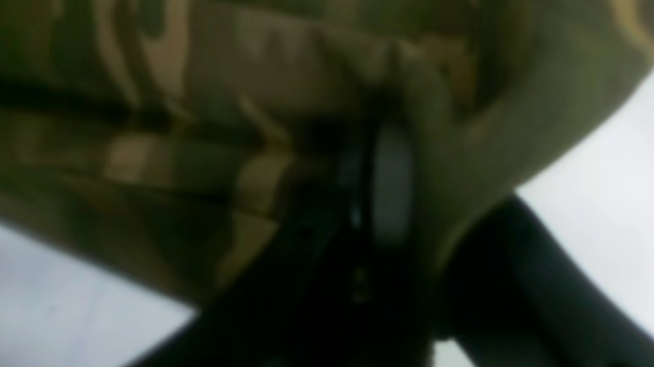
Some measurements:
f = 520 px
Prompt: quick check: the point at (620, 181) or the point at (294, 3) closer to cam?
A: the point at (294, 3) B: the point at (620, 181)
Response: A: the point at (294, 3)

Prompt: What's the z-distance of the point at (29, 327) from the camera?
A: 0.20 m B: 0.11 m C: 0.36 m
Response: A: 0.20 m

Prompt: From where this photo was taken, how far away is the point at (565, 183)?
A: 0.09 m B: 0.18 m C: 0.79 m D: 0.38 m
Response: B: 0.18 m

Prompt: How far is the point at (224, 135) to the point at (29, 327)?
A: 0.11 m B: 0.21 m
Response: A: 0.11 m

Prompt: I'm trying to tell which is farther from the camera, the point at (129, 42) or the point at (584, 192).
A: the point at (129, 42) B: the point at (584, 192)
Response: B: the point at (584, 192)

